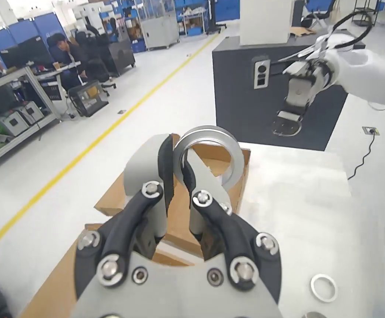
For this image, determine the depth of the surface at [327, 137].
A: 0.55 metres
B: 1.16 metres
-> B
Which lies at the greater depth: the surface at [158, 3] or the surface at [51, 116]?
A: the surface at [158, 3]
B: the surface at [51, 116]
-> A
Could you estimate how far the surface at [49, 105] is from the camera?
A: 0.47 metres
B: 2.49 metres
C: 1.42 metres
D: 0.81 metres
-> B
the surface at [21, 244] vs the surface at [338, 283], which is further away
A: the surface at [338, 283]
B: the surface at [21, 244]
-> B
